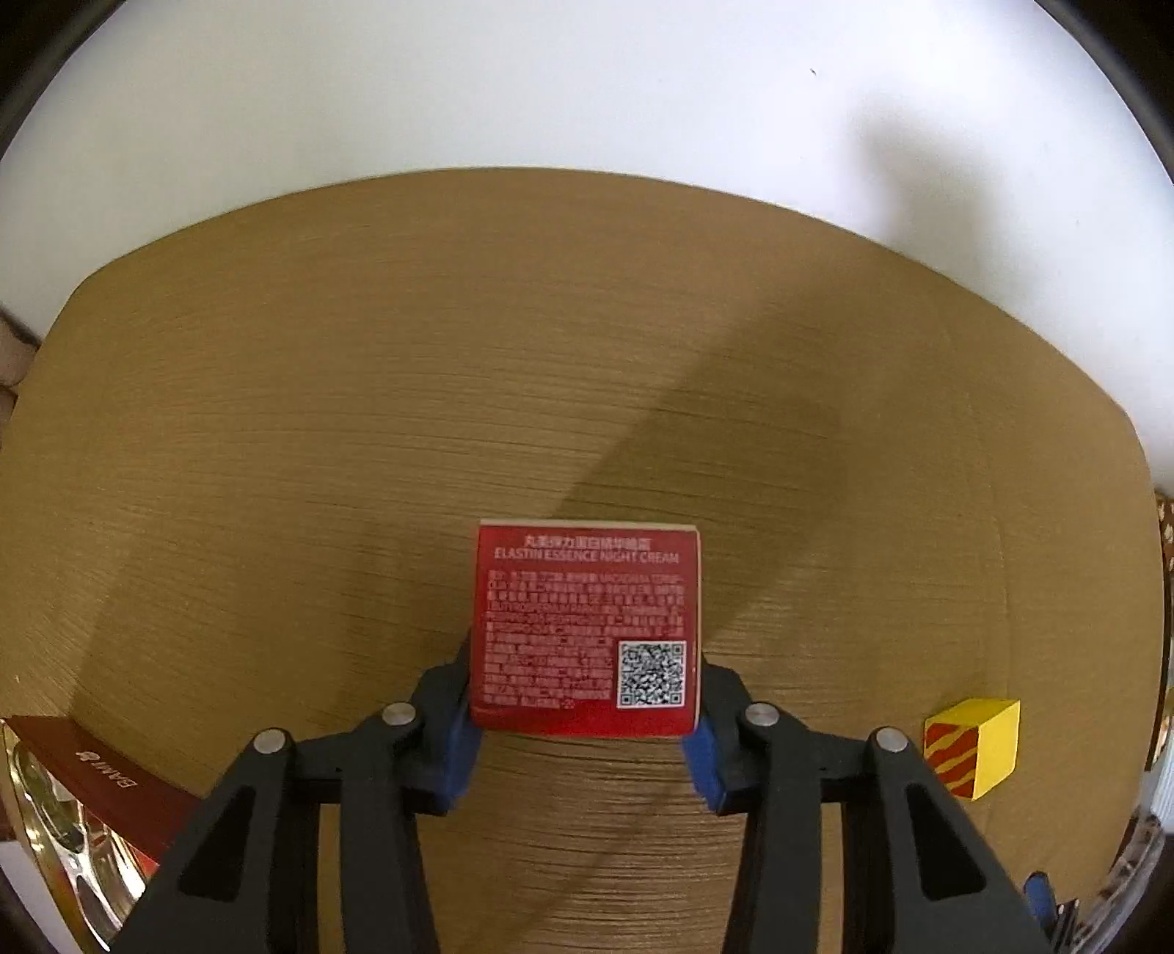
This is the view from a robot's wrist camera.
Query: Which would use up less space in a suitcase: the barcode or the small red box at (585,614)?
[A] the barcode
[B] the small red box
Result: [A]
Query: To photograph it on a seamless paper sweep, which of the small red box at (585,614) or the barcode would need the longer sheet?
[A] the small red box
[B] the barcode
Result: [A]
